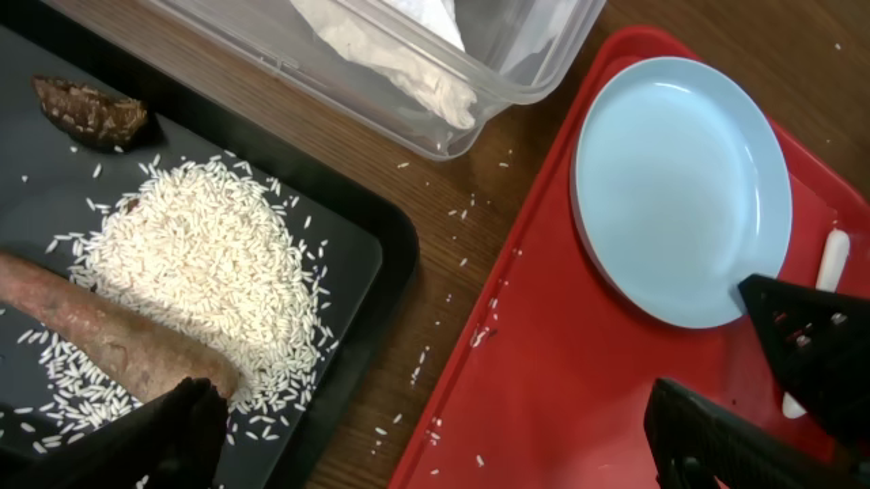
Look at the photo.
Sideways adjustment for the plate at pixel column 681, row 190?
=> Right 0.177 meters.
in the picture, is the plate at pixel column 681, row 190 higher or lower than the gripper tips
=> Higher.
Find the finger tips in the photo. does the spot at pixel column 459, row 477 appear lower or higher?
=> Lower.
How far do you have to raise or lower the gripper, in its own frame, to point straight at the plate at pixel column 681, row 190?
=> Down 0.031 meters.
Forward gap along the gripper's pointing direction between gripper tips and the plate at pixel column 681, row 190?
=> Approx. 0.230 meters.
